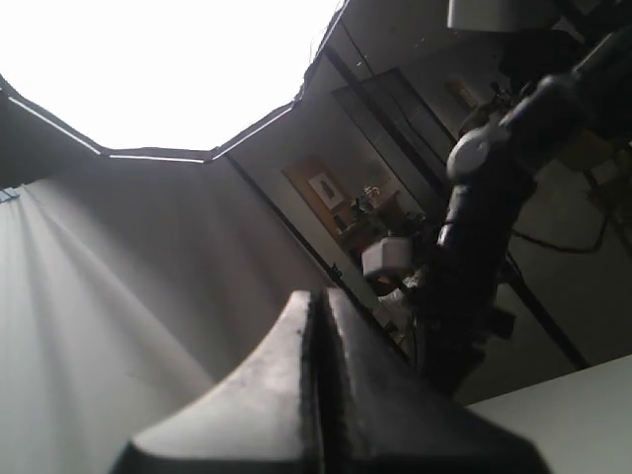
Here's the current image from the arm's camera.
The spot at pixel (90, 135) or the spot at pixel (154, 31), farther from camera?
The spot at pixel (90, 135)
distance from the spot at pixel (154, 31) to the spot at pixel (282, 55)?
7.8 in
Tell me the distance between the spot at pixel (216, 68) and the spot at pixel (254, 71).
2.4 in
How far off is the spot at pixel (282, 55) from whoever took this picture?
31.3 in
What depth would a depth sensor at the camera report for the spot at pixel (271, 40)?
30.2 in
